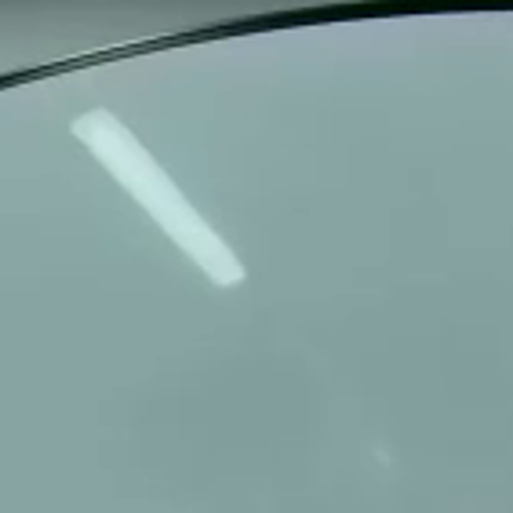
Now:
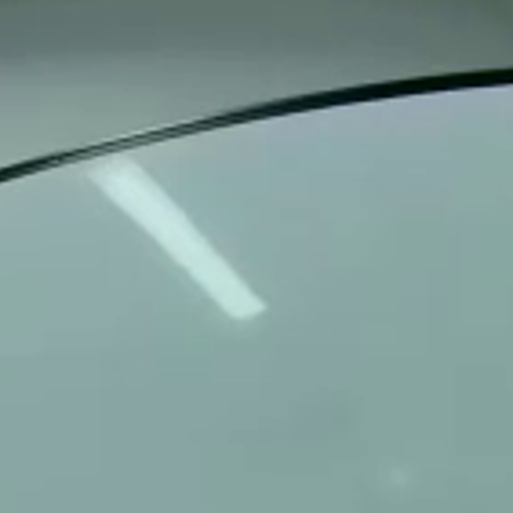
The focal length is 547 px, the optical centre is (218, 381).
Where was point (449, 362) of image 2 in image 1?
[438, 327]
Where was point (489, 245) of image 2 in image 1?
[493, 189]
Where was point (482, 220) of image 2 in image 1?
[484, 159]
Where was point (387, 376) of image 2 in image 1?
[359, 342]
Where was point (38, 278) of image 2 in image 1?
out of view
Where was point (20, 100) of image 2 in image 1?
out of view
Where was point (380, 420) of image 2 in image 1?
[347, 397]
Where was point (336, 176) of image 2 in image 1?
[311, 104]
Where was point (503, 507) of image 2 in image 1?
out of view
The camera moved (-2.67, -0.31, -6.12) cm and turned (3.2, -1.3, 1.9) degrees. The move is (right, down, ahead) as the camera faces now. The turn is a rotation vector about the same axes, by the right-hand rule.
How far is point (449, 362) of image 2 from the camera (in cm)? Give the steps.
Match in image 1: (438, 327)
Lens distortion: too large to triangulate
Depth ≈ 28.8 cm
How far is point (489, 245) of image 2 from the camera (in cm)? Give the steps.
Match in image 1: (493, 189)
Lens distortion: too large to triangulate
Depth ≈ 31.2 cm
